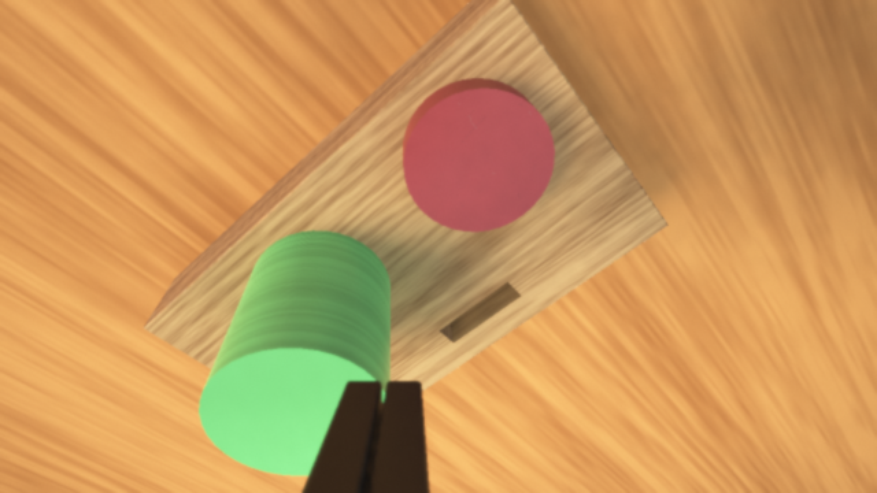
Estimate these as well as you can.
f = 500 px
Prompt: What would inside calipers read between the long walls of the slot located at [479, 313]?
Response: approx. 0.009 m

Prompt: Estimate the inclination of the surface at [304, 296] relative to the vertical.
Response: approx. 0 deg

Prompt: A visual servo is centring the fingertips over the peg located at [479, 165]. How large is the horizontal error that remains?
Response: approx. 0.037 m

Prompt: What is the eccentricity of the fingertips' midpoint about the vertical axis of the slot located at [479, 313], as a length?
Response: approx. 0.049 m

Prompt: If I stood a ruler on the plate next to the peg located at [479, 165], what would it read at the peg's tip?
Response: approx. 0.012 m

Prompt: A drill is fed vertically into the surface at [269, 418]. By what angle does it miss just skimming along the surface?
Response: approx. 90 deg

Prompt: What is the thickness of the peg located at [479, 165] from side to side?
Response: approx. 0.043 m

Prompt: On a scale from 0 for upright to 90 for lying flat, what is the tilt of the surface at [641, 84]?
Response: approx. 90 deg

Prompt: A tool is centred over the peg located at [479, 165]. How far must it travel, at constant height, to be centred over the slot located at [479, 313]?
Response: approx. 0.063 m

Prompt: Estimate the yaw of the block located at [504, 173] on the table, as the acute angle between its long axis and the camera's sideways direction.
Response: approx. 41 deg

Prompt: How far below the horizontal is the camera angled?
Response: approx. 58 deg

